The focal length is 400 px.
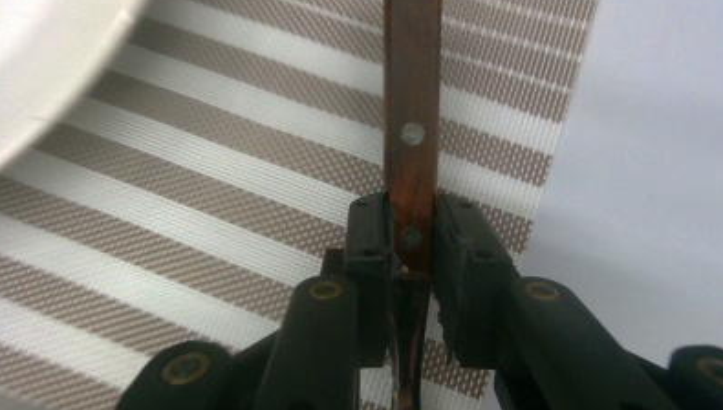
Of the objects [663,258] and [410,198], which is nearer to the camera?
[410,198]

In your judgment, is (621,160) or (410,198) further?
(621,160)

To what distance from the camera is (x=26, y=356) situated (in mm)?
119

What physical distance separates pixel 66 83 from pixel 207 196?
4.6cm

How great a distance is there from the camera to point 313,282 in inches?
2.90

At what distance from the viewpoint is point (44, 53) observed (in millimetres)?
108

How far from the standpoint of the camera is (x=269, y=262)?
0.404ft

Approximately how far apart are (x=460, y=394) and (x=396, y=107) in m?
0.085

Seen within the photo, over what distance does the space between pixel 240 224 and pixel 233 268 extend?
0.045 ft

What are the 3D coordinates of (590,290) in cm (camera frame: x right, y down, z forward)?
(7.1, 2.6, 12.1)

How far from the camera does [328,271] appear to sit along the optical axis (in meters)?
0.083

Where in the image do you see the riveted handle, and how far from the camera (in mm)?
[410, 107], 85 mm

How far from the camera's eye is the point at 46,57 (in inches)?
4.18

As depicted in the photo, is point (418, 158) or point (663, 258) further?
point (663, 258)

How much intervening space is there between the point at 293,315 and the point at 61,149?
114mm

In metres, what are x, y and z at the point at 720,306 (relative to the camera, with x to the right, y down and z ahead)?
(0.111, 0.032, 0.119)

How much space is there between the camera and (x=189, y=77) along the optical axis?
5.32 inches

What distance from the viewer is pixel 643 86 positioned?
13.3 cm
